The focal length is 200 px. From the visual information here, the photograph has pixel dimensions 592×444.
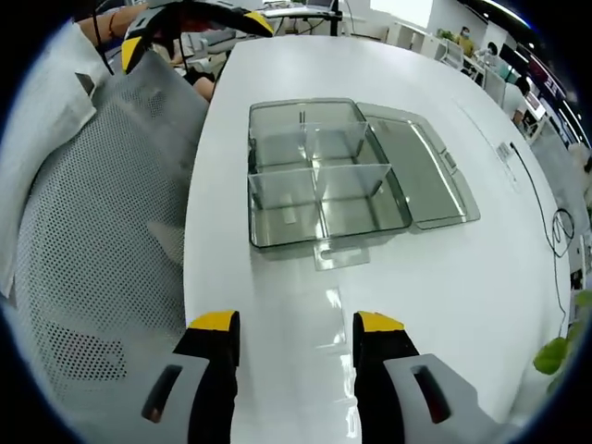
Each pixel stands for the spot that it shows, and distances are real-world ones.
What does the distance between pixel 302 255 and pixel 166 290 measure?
0.136 metres

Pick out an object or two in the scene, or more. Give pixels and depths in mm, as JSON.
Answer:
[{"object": "box", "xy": [314, 185], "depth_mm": 162}]

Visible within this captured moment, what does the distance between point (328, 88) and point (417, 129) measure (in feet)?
0.560

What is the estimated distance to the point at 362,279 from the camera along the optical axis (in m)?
0.158

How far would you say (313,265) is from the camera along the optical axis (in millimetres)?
164

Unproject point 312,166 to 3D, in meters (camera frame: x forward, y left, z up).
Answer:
(0.203, -0.016, 0.063)

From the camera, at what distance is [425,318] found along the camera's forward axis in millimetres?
140

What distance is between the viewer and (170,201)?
19.2 cm

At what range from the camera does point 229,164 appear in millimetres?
208

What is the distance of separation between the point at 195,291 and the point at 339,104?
24.6cm

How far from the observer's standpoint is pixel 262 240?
6.80 inches

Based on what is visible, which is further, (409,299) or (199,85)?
(199,85)

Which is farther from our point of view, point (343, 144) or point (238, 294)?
point (343, 144)

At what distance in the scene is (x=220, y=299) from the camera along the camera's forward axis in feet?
0.500

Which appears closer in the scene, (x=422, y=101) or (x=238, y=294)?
(x=238, y=294)

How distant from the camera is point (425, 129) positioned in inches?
7.87

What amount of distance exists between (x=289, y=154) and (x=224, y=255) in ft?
0.402

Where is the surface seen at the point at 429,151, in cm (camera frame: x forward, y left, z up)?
(18.8, -16.4, 9.2)
